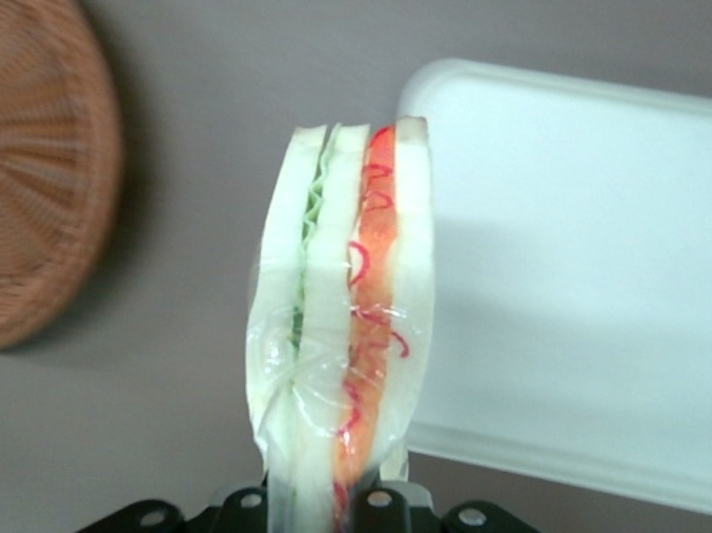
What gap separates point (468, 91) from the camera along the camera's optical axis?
14.20 inches

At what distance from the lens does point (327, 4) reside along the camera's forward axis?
1.203 ft

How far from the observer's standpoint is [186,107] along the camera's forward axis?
0.389m

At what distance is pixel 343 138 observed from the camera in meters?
0.160

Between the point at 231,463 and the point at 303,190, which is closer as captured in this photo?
the point at 303,190

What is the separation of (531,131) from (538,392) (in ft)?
0.586

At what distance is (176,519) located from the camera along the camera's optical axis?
0.360ft

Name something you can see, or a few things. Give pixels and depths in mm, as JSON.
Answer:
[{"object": "dark wicker basket", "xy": [2, 141], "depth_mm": 396}, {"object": "cream tray", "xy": [627, 284], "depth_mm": 363}, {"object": "sandwich", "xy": [341, 341], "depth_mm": 126}]

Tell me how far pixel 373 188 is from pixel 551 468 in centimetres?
32.2

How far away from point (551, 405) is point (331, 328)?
0.998ft

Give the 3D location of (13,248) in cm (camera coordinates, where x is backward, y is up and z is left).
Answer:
(-40.4, 1.3, 24.6)

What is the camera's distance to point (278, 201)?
147 mm

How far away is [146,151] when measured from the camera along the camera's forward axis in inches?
15.64

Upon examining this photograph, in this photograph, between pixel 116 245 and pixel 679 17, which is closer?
pixel 679 17

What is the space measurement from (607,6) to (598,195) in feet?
0.385

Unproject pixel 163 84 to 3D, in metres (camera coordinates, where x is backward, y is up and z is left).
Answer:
(-0.389, 0.126, 0.133)

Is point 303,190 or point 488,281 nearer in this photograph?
point 303,190

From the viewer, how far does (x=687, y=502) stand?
1.236 ft
